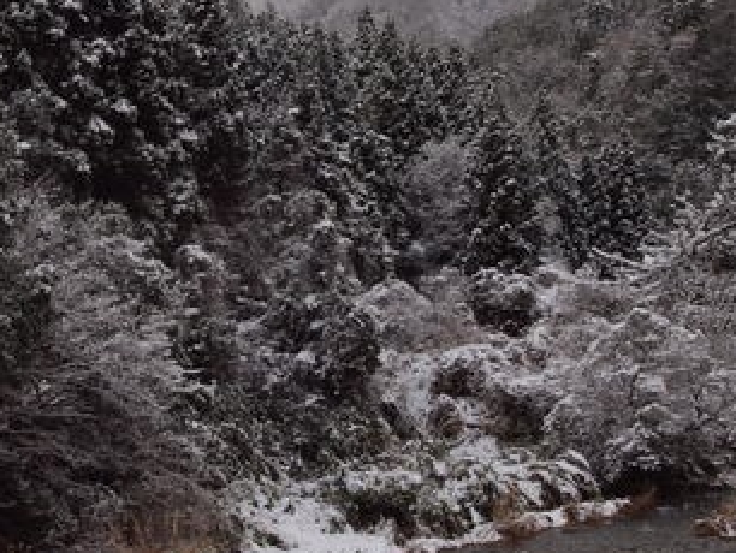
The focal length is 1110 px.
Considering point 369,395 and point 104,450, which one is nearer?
point 104,450

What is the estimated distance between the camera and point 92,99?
3199 centimetres

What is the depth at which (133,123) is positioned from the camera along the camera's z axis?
34087mm

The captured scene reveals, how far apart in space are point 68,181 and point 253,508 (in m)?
10.6

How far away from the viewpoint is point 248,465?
95.1 ft

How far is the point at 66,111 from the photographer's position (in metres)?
30.9

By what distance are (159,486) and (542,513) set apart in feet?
37.6

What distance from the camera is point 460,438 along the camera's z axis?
38882 millimetres

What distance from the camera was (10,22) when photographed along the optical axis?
98.0 feet

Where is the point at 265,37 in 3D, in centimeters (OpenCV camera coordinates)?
(-612, -1429, 6544)

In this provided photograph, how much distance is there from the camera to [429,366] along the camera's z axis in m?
41.4

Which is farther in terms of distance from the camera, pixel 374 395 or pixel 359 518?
pixel 374 395

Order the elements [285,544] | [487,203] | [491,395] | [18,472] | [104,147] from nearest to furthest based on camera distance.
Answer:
1. [18,472]
2. [285,544]
3. [104,147]
4. [491,395]
5. [487,203]

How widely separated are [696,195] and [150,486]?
56.7m

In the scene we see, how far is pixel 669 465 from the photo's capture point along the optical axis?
110 ft

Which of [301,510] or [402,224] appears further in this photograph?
[402,224]

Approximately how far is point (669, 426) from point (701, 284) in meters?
21.4

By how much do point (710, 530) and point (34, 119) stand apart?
1941cm

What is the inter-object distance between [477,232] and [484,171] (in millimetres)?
3225

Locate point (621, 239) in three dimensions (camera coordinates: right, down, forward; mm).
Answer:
(14688, -2267, 67257)

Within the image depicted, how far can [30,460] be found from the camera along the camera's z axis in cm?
2073

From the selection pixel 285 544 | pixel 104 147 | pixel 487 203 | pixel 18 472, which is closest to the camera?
pixel 18 472

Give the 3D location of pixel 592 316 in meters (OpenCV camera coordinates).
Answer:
(7.73, 1.34, 40.04)
